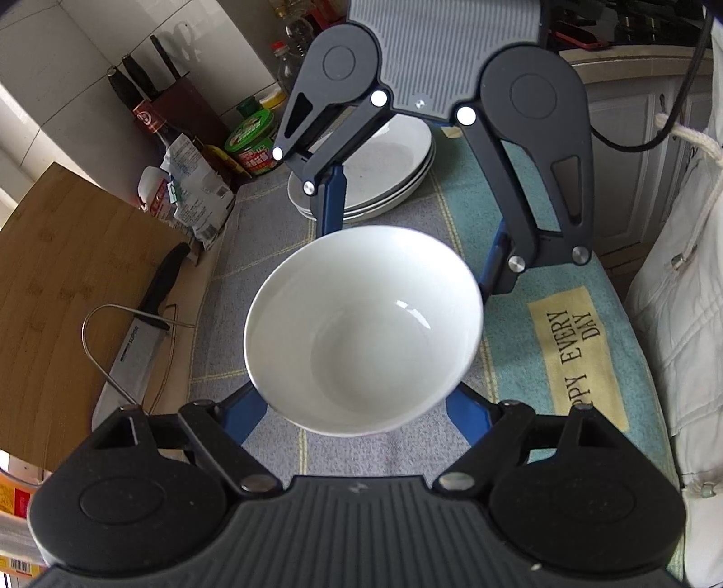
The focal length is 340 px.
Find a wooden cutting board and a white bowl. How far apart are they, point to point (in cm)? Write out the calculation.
Wooden cutting board: at (76, 249), depth ≈ 29.7 cm
White bowl: at (365, 327), depth ≈ 18.5 cm
Gap in the image plane ≈ 35.2 cm
Depth gap = 29.7 − 18.5 = 11.2 cm
Distance = √(gap in the image plane² + depth gap²) = √(35.2² + 11.2²) = 36.9 cm
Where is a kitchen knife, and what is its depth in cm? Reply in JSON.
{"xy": [161, 49], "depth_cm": 40.0}
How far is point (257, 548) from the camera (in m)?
0.039
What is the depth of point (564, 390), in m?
0.199
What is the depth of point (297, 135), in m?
0.155
